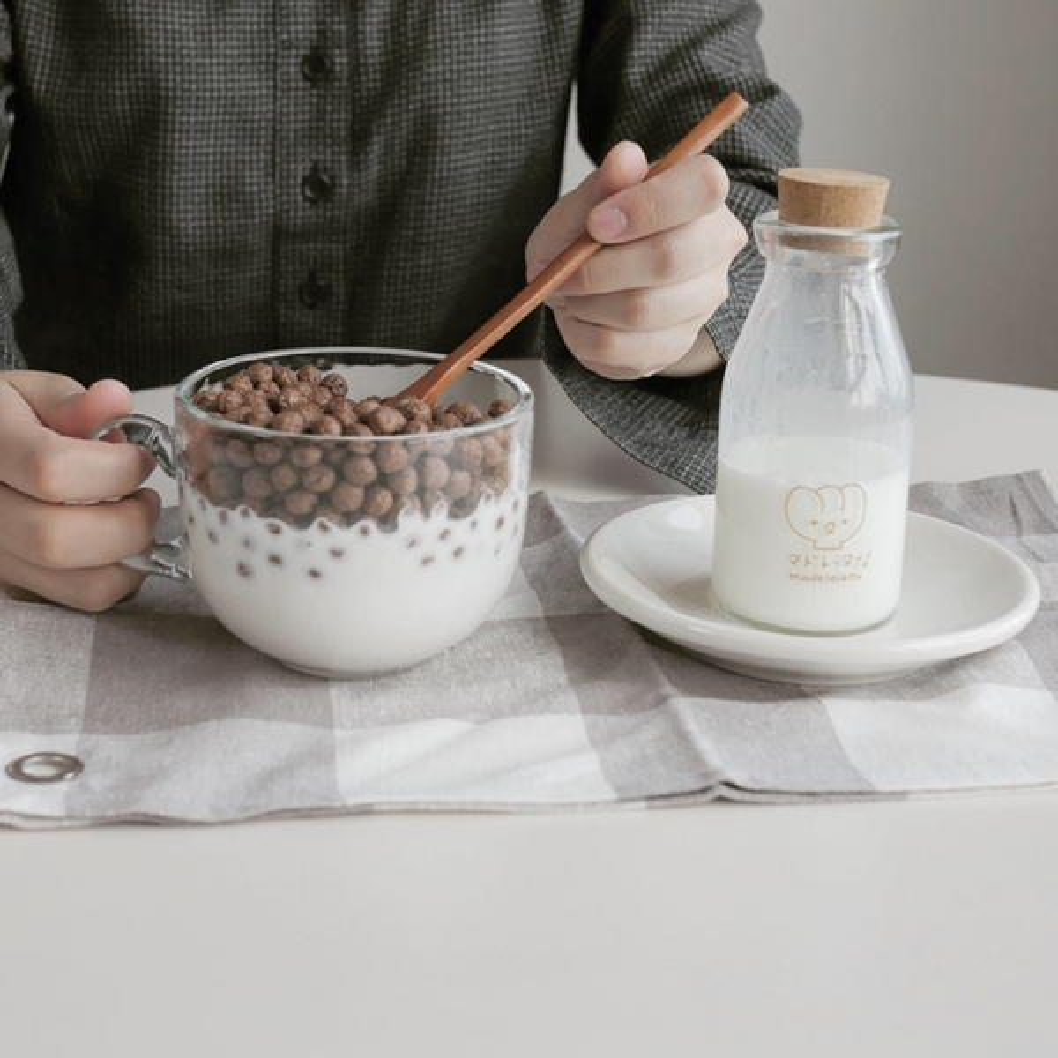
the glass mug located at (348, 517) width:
0.121 metres
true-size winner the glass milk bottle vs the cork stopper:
The glass milk bottle
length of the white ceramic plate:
0.146 metres
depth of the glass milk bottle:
0.737 metres
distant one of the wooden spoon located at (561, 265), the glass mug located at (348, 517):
The wooden spoon
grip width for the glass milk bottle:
0.060 metres
